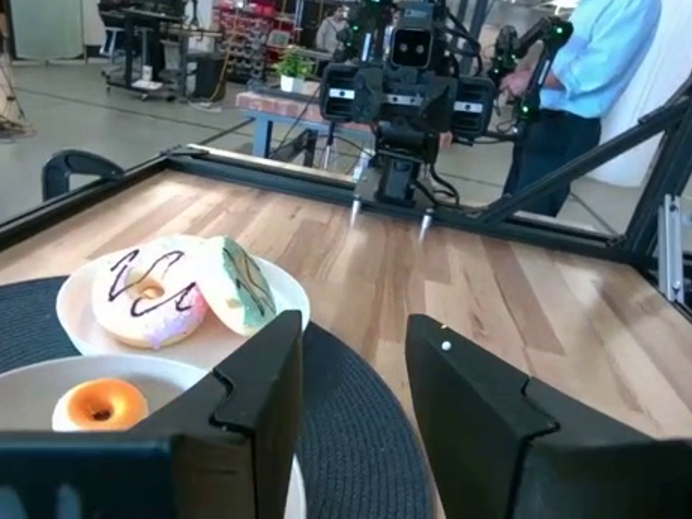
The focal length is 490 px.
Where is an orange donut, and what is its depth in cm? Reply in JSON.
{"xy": [99, 405], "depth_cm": 27.2}
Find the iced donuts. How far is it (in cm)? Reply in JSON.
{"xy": [179, 290], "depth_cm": 36.5}
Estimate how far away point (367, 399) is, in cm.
35.0
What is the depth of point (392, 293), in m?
0.511
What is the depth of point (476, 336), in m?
0.458
